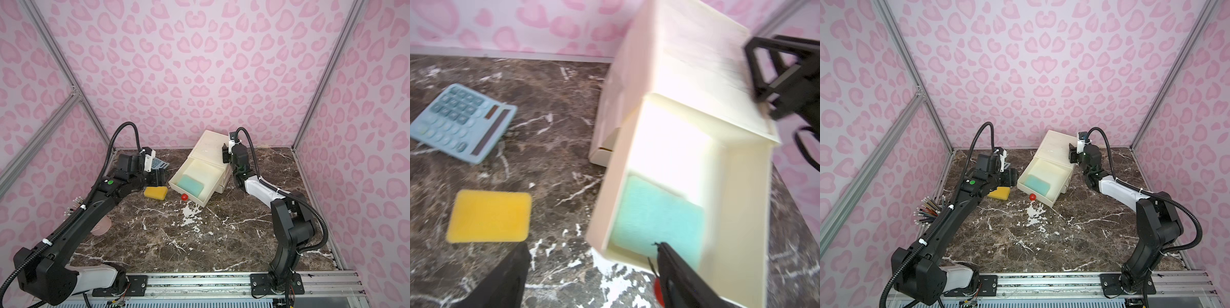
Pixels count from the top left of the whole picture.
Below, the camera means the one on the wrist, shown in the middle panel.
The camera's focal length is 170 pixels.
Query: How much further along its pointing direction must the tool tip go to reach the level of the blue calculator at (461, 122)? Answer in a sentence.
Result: Along where the gripper points, the separation between its tips and the blue calculator at (461, 122) is 9.1 in.
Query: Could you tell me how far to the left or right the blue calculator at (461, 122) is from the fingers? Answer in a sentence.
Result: The arm's lateral step to align the jaws with the blue calculator at (461, 122) is 9.0 in to the left.
